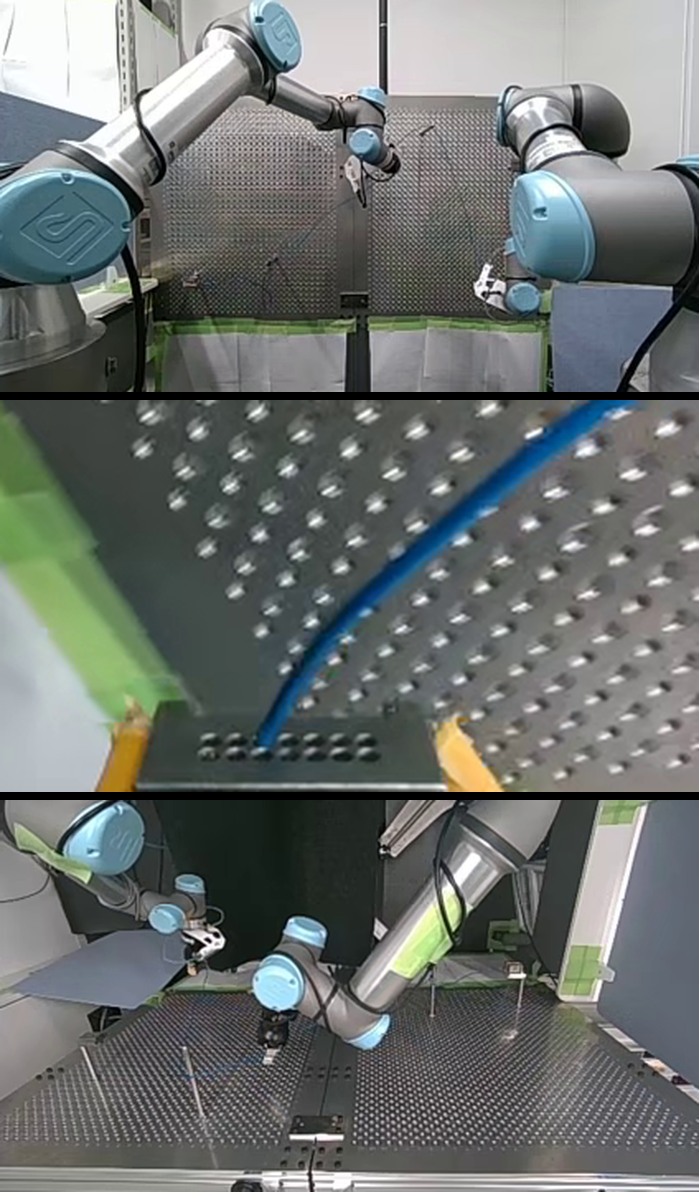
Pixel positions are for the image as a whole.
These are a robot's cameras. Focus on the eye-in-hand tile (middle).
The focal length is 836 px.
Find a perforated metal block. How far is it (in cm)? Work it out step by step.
Position in the image: (293, 771)
Endpoints: (141, 769), (444, 775)
Apparent size = √((444 - 141)² + (775 - 769)²) = 303 px
Actual size ≈ 4.0 cm
Depth = focal length × actual size / apparent size = 836 × 4.0 / 303 = 11.0 cm
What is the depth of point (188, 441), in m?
0.25
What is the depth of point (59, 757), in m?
0.39
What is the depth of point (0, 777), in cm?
41.6
